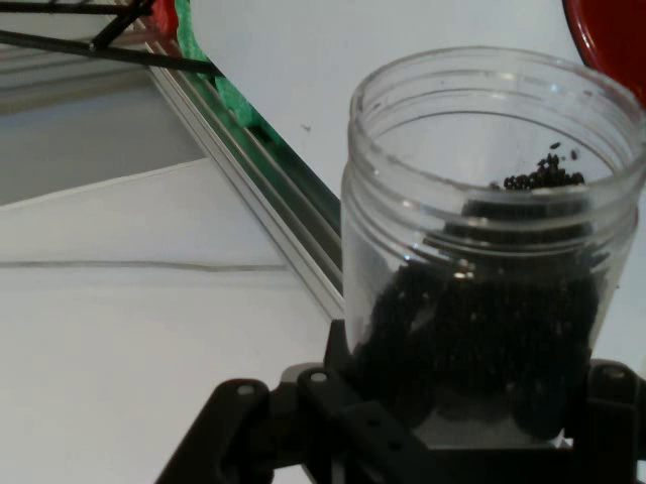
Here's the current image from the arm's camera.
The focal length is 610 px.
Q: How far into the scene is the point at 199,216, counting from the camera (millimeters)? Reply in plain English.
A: Estimated at 851 mm.
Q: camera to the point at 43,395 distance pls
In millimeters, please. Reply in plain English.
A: Close to 629 mm.
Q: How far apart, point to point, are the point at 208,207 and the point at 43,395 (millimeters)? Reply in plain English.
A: About 338 mm.
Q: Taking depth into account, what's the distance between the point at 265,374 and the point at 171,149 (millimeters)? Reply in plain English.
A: It's about 440 mm.
